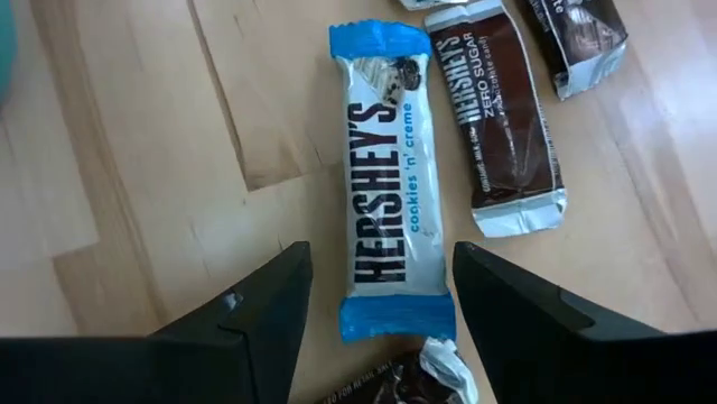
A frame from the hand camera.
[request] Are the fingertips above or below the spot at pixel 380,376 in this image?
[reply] above
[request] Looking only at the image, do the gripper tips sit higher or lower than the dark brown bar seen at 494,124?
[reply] lower
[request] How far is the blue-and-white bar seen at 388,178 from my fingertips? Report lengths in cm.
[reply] about 2.6cm
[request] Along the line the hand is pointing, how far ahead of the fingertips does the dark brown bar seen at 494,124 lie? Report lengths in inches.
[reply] about 0.5in
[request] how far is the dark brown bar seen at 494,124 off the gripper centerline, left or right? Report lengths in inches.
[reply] right 1.2in
